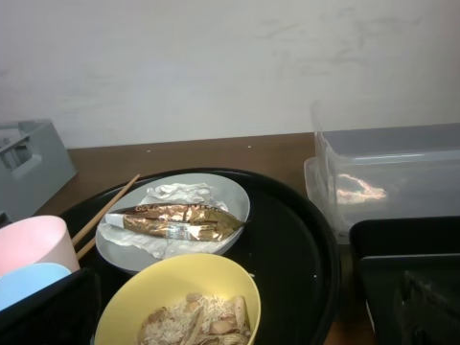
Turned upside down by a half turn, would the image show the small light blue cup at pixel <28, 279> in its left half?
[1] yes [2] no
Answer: [2]
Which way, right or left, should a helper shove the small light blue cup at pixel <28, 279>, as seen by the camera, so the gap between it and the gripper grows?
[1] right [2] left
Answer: [2]
